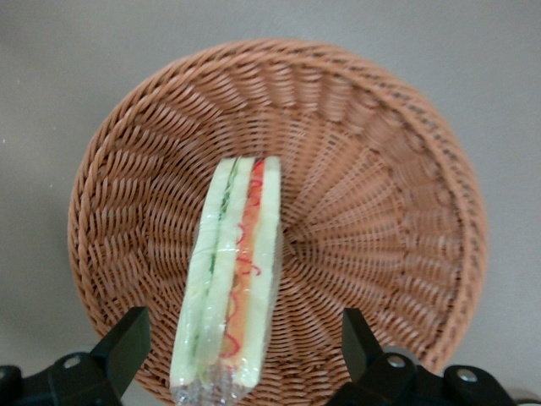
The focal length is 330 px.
i need the depth for the sandwich
Answer None if you can't see it. The z-distance from the camera to the sandwich is 19.0 cm.
Estimate the distance between the camera and the spot at 397,67. The distance between the lens and the spot at 397,67 is 25.0 cm.
